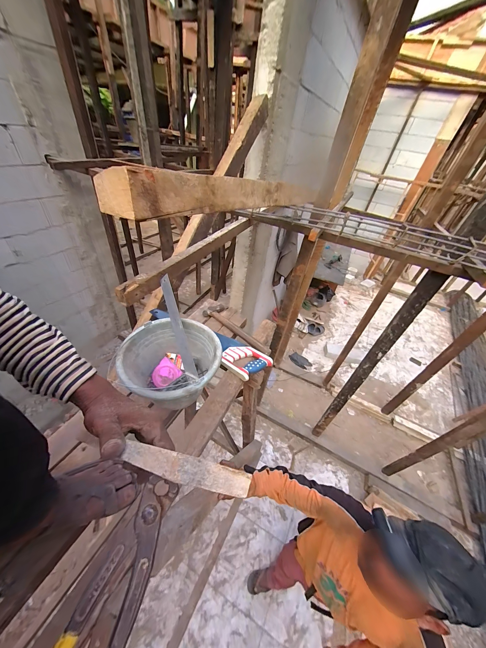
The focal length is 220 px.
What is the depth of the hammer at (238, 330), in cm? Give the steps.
Edge pixels: (203, 309), (269, 352)
Real span across the line of sight ≈ 30.1 cm
Apparent span = √((269 − 203)² + (352 − 309)²) = 79 px
Depth = focal length × real span ÷ apparent span = 220 × 30.1 ÷ 79 = 83.8 cm
